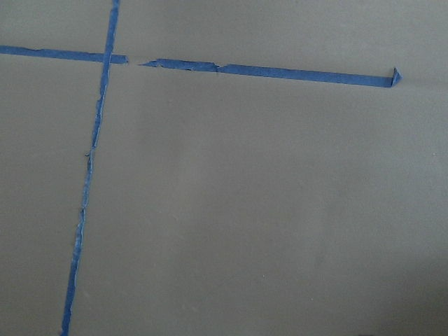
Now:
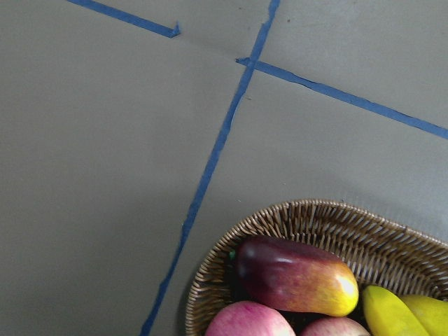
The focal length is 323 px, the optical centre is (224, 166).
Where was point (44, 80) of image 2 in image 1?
[260, 166]
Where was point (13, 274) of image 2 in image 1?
out of view
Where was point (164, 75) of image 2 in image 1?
[394, 131]
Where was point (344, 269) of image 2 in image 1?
out of view
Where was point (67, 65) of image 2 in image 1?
[281, 144]
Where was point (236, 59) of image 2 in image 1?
out of view
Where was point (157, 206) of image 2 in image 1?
[425, 279]
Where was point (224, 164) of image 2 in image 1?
out of view
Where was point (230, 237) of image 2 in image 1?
out of view
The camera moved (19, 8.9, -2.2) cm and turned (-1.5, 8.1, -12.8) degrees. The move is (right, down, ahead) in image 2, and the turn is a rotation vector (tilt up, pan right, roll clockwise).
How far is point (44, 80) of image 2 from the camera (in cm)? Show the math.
Same point in image 1: (260, 166)
Lens distortion: small
With the camera's turn undone = (260, 166) rotated by (1.5, -8.1, 12.8) degrees = (215, 160)
Shift in x = 215 - 44 = 171 px
Pixels from centre = 215 - 224 = -9 px
Depth = (focal length × move right - pixels from centre × move ahead) / shift = (323 × 19 - (-9) × (-2.2)) / 171 = (6137 - 19.8) / 171 = 6117.2 / 171 = 35.8 cm
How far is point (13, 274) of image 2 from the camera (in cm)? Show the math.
Same point in image 1: out of view, so can't triangulate
Depth by eye ≈ 35.1 cm
